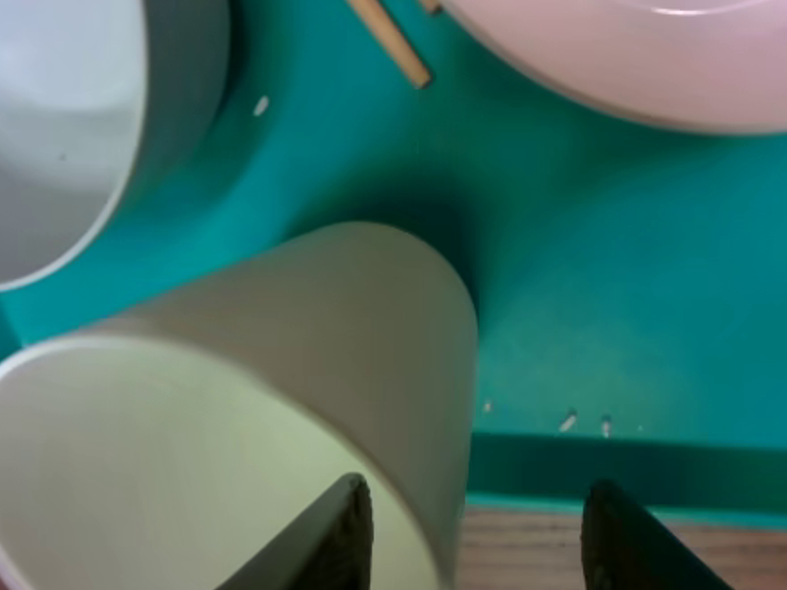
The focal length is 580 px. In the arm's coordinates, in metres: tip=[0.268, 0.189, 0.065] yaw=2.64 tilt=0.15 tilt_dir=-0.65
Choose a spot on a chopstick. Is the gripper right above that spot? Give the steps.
Chopstick: pixel (421, 74)
Spot straight below the gripper: (512, 324)
Offset right in the picture ≈ -0.023 m
Offset up in the picture ≈ 0.063 m
Picture right, in the arm's axes = (cos(yaw), sin(yaw)) = (cos(2.64), sin(2.64)) = (-0.877, 0.481)
Picture up, in the arm's axes = (-sin(yaw), cos(yaw)) = (-0.481, -0.877)
Move = offset right × picture right + offset up × picture up = -0.023 × (-0.877, 0.481) + 0.063 × (-0.481, -0.877) = (-0.010, -0.066) m
New position = tip + move = (0.268, 0.189) + (-0.010, -0.066) = (0.258, 0.123) m
Length of the move = √((-0.010)² + (-0.066)²) = 0.067 m
Lined up (within 0.02 m)? 0.067 ≥ 0.02, so no
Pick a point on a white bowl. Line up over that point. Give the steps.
White bowl: pixel (68, 63)
Spot straight below the gripper: (512, 324)
Offset right in the picture ≈ -0.117 m
Offset up in the picture ≈ 0.064 m
Picture right, in the arm's axes = (cos(yaw), sin(yaw)) = (cos(2.64), sin(2.64)) = (-0.877, 0.481)
Picture up, in the arm's axes = (-sin(yaw), cos(yaw)) = (-0.481, -0.877)
Move = offset right × picture right + offset up × picture up = -0.117 × (-0.877, 0.481) + 0.064 × (-0.481, -0.877) = (0.072, -0.112) m
New position = tip + move = (0.268, 0.189) + (0.072, -0.112) = (0.340, 0.077) m
Length of the move = √(0.072² + (-0.112)²) = 0.133 m
Already lined up (within 0.02 m)? 0.133 ≥ 0.02, so no
